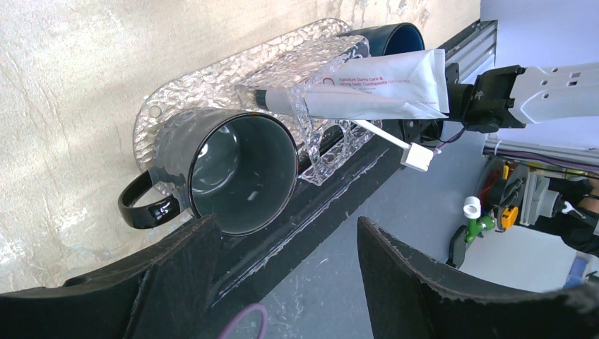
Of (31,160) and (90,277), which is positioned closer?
(90,277)

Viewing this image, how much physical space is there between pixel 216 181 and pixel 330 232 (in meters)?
0.203

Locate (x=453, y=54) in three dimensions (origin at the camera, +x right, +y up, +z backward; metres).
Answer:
(0.283, 0.220, -0.568)

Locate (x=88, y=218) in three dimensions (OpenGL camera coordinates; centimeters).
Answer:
(-16.6, -3.7, -23.4)

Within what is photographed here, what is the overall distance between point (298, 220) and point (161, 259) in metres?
0.299

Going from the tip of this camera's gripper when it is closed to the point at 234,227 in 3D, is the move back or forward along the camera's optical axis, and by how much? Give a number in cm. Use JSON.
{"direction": "forward", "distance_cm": 7.5}

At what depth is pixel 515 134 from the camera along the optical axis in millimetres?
752

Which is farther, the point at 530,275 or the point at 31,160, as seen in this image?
the point at 530,275

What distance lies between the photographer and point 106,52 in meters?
0.216

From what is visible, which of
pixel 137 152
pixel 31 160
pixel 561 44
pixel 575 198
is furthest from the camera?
pixel 575 198

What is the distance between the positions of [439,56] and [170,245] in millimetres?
199

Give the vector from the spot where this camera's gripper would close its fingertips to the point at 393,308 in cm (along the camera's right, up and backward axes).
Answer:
(3.3, -1.5, 6.1)

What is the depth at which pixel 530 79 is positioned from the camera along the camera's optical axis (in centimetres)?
39.2

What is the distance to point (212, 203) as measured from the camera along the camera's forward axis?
0.264 metres

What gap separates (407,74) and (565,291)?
214 millimetres

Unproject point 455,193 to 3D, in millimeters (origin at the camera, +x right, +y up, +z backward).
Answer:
(361, -55, -721)

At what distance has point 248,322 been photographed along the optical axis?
365 mm

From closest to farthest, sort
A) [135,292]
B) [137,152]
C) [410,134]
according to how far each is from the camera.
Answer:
[135,292]
[137,152]
[410,134]

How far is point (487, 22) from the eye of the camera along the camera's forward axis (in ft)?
2.139

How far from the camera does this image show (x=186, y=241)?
0.341 feet

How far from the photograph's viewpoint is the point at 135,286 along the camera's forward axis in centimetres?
7.2

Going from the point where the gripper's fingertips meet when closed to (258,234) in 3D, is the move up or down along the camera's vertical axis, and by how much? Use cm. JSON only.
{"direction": "down", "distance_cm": 4.7}

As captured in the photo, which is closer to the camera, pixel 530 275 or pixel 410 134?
pixel 410 134

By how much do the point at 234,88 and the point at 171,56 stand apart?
0.204 feet

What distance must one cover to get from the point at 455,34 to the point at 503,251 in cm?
272.2

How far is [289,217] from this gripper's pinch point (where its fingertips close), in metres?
0.230

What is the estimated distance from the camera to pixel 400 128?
0.492m
